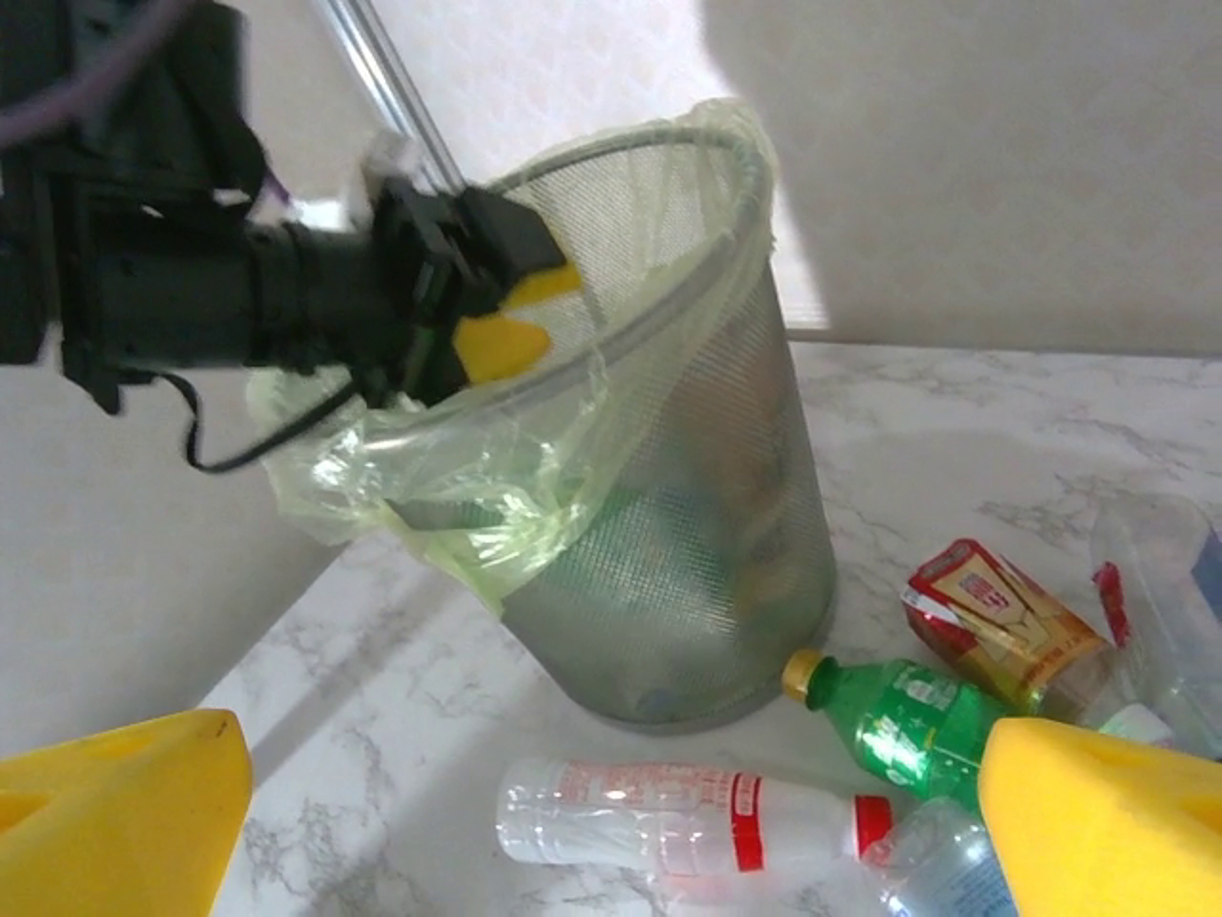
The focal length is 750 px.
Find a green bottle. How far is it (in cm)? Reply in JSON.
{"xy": [917, 725], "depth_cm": 35.3}
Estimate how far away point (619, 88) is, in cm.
65.0
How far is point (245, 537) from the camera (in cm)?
75.7
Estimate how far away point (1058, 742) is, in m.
0.081
